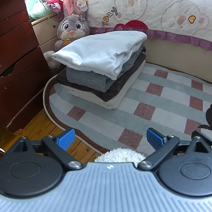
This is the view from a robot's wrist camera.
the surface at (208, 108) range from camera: 42.8 cm
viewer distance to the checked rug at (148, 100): 51.0 cm
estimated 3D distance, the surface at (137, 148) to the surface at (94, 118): 20.5 cm
